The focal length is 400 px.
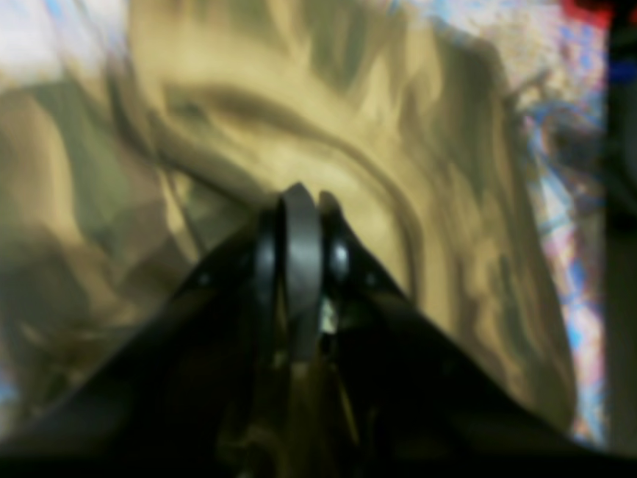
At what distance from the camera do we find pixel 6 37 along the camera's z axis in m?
0.16

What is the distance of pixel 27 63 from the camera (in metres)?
0.16

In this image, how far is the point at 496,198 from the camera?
9.86 inches

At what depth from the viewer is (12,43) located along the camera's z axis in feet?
0.52
